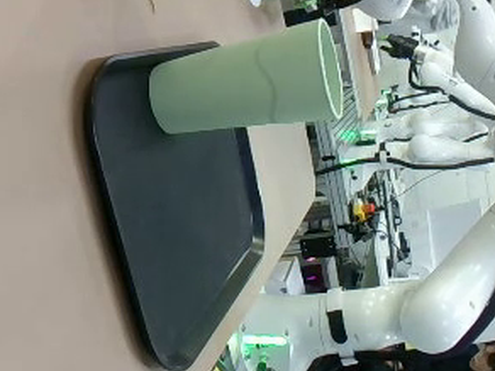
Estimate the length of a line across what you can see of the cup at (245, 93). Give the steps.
True size ≈ 6.8 cm
Endpoints: (240, 43), (249, 124)
Apparent size = √((249 - 240)² + (124 - 43)²) = 81 px
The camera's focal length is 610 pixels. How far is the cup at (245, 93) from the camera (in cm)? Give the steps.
Depth = focal length · true size / apparent size = 610 · 6.8 / 81 = 51.2 cm
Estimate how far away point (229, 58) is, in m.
0.501
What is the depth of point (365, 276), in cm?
273.2
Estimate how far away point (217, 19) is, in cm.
74.5
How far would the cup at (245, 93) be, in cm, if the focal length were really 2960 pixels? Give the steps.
Depth = focal length · true size / apparent size = 2960 · 6.8 / 81 = 248.5 cm
